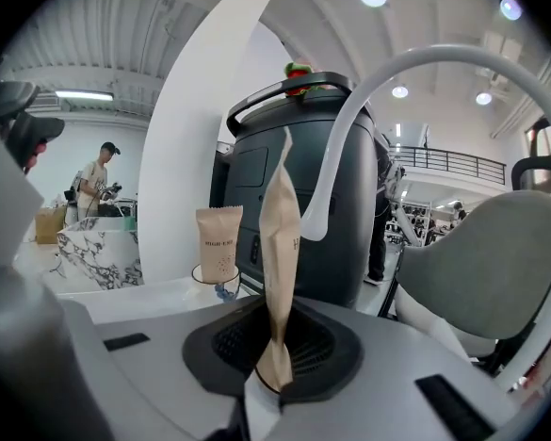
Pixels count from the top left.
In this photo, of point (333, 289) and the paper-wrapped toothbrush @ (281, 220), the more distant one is point (333, 289).
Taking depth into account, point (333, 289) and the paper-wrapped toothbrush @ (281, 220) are 0.32 m apart.
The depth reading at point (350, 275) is 0.31 m.
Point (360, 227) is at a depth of 0.30 m.
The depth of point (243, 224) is 0.46 m.
